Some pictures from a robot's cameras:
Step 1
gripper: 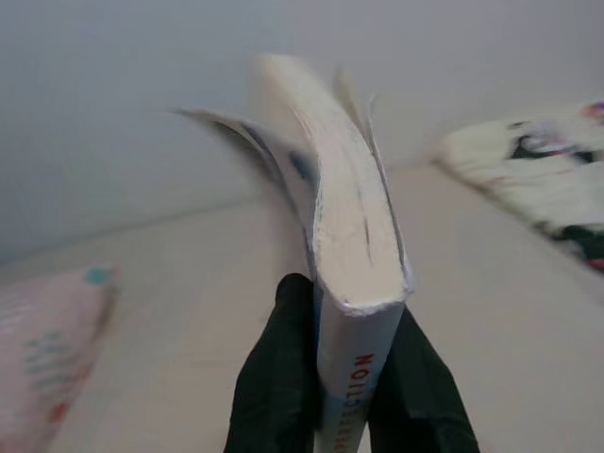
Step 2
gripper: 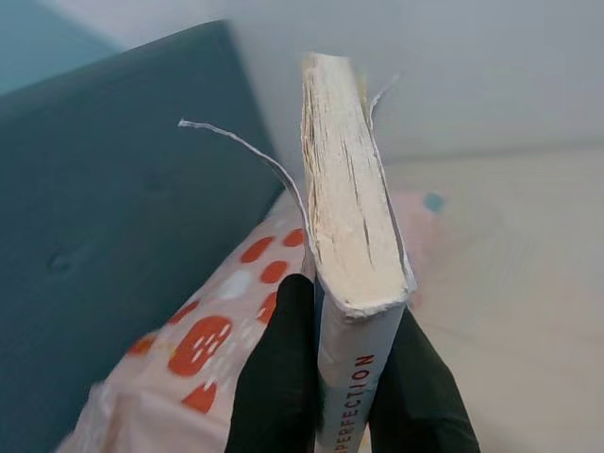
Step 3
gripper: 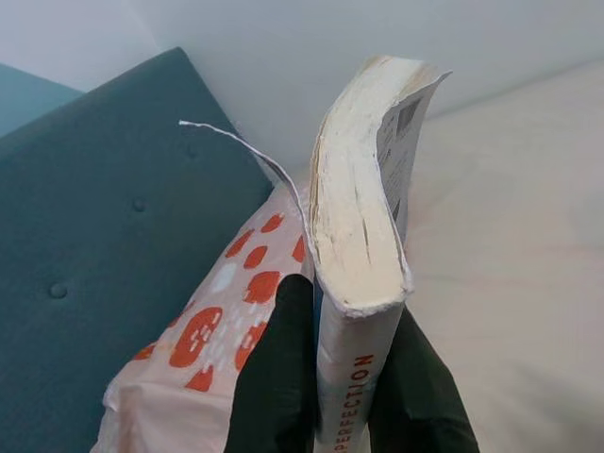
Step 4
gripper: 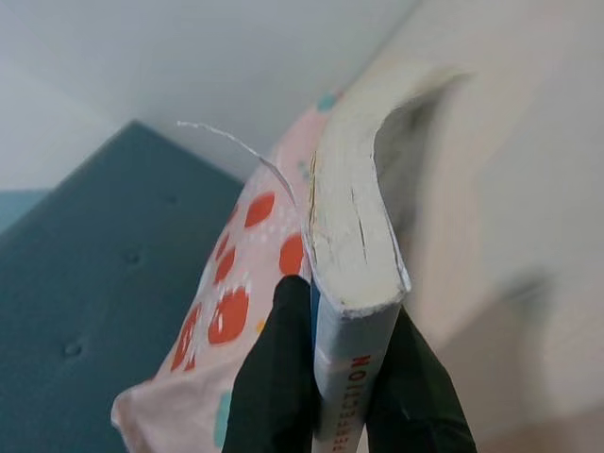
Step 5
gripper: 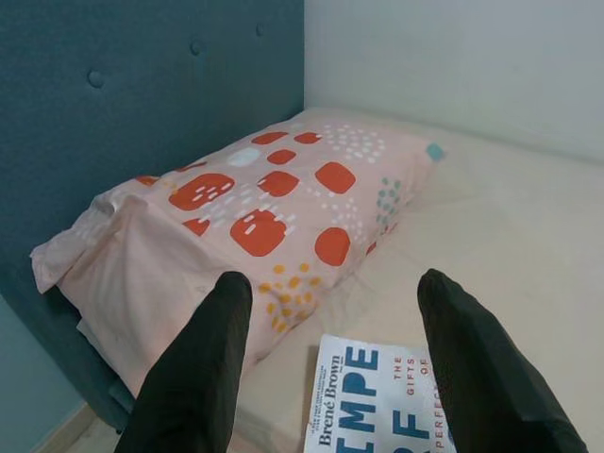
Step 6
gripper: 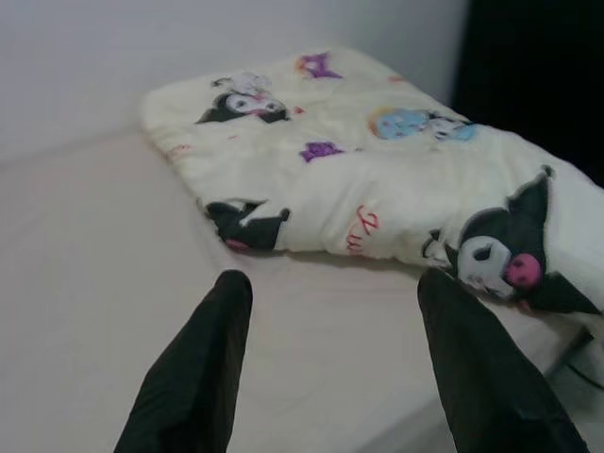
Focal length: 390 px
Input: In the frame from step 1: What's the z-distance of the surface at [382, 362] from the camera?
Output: Estimated at 0.067 metres.
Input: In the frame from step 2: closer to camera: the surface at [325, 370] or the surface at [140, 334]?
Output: Should be the surface at [325, 370].
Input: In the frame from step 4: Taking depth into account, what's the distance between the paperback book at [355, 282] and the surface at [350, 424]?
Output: 0.036 metres
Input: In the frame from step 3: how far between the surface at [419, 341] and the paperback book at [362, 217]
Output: Close to 0.026 metres.
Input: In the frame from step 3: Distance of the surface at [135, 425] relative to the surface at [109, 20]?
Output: It comes to 0.857 metres.
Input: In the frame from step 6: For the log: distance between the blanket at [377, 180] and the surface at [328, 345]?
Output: I'd say 0.225 metres.
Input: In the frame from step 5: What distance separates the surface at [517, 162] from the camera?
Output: 0.864 metres.
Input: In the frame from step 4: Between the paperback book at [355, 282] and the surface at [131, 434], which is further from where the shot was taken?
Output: I'd go with the surface at [131, 434].
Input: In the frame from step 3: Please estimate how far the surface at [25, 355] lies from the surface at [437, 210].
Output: Straight line: 0.658 metres.
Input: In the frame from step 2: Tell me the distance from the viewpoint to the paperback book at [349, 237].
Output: Maybe 0.069 metres.
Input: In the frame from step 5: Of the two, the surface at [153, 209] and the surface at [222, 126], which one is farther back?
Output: The surface at [222, 126] lies farther out.
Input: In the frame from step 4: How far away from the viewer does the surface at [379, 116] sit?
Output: Close to 0.090 metres.
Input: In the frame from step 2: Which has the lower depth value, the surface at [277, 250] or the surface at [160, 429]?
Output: The surface at [160, 429] is closer to the camera.
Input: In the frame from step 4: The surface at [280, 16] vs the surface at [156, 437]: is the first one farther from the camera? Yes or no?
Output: yes
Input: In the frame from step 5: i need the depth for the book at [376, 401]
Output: I'd estimate 0.444 metres.
